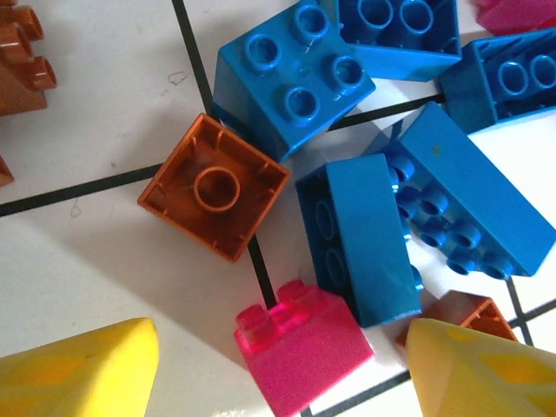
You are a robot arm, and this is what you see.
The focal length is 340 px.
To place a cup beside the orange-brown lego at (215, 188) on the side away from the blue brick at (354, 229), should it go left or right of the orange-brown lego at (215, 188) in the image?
Left
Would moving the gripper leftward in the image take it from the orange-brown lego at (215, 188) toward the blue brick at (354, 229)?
No
